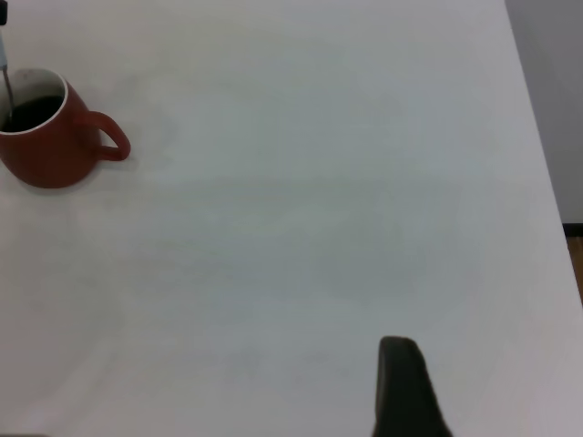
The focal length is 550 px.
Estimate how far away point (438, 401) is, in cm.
46.7
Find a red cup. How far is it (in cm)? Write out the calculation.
Location: (51, 155)
Endpoints: (18, 176), (81, 101)
Size in pixels = sqrt((81 - 18)**2 + (176 - 101)**2) = 98 px
Real size ~ 9.9 cm
Distance = focal length * real size / size in pixels = 550 * 9.9 / 98 = 55.6 cm
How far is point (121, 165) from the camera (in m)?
0.583
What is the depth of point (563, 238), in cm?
54.3
